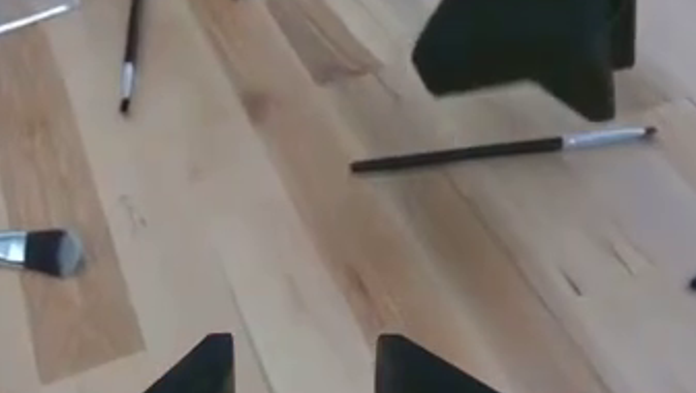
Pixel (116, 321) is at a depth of 11.0 in.
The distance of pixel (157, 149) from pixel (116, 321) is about 4.0 in.
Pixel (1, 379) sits 10.2 in from the camera.
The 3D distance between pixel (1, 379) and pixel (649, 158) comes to 12.5 in.
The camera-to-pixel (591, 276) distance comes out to 12.1 in.
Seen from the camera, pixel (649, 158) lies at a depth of 13.9 in.
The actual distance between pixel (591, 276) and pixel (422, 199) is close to 3.2 in.
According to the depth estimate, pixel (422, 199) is 13.0 in from the camera.
